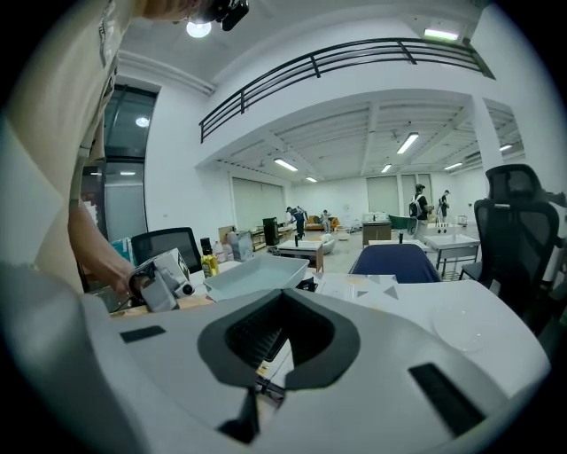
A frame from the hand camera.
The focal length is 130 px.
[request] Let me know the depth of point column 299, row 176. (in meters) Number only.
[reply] 5.47
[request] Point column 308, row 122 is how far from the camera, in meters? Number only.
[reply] 2.07
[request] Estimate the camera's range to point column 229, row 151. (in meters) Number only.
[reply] 2.43
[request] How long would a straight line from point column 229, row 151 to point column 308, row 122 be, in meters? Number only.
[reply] 1.65
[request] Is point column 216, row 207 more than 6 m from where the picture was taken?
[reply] No
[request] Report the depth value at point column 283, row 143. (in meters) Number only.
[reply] 2.75
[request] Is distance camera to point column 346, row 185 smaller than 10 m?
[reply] Yes
